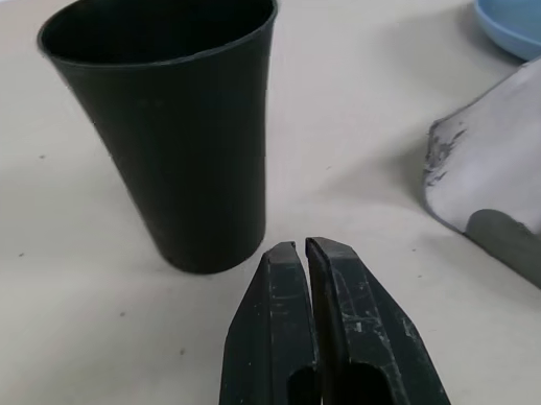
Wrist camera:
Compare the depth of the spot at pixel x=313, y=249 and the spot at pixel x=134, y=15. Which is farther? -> The spot at pixel x=134, y=15.
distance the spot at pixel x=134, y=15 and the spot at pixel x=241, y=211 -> 0.088 meters.
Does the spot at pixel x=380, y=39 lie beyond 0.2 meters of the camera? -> Yes.
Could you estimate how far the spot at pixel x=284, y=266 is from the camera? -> 0.082 meters.
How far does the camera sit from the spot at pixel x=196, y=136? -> 0.133 meters.
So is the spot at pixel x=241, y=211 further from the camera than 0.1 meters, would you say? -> Yes.
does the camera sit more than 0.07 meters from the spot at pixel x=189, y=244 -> Yes.
